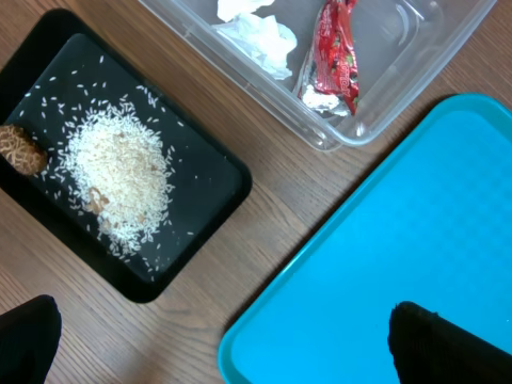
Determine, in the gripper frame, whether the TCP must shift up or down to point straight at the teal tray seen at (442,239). down
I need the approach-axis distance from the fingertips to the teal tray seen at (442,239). 24.6 cm
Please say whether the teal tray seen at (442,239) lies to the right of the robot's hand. yes
